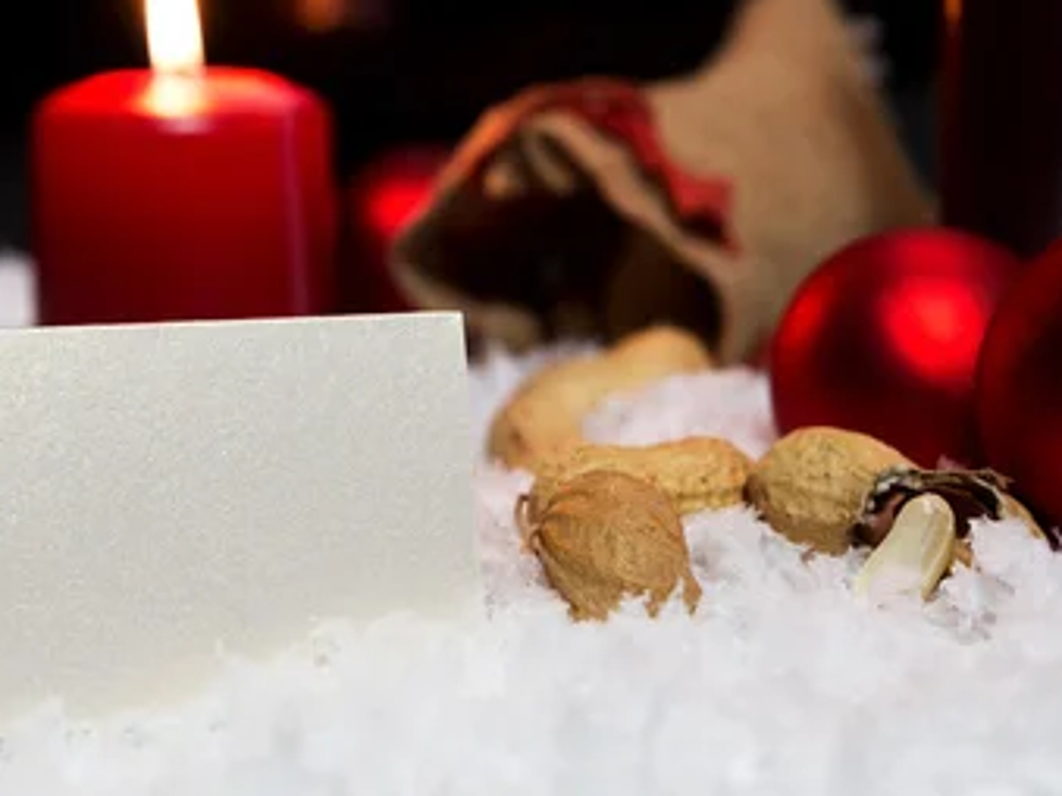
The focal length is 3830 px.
distance from the burlap sack located at (671, 186) to the red christmas bauble located at (894, 340) (mm): 126
the nut shell located at (656, 465) distance from the point at (881, 537) (mm): 43
farther item, the nut shell located at (656, 465) vs the burlap sack located at (671, 186): burlap sack
the point at (155, 230) z-depth (mm): 709
viewer distance to the red christmas bauble located at (894, 340) (mm): 652
3D distance between the point at (596, 424) and the point at (978, 565) (mm): 119
the point at (596, 424) depth value (mm): 696
